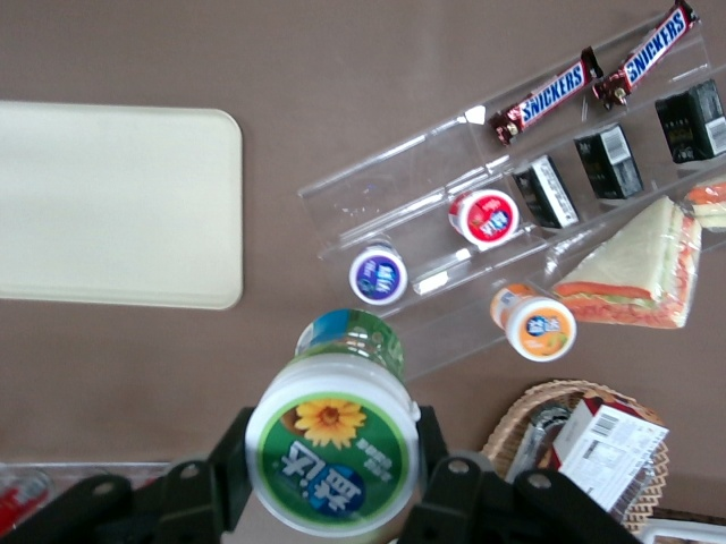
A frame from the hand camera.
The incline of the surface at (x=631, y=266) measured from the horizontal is 83 deg.
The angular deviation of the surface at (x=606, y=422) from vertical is 81 deg.
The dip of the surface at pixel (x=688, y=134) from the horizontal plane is 84 deg.
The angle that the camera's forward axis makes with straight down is 10 deg.
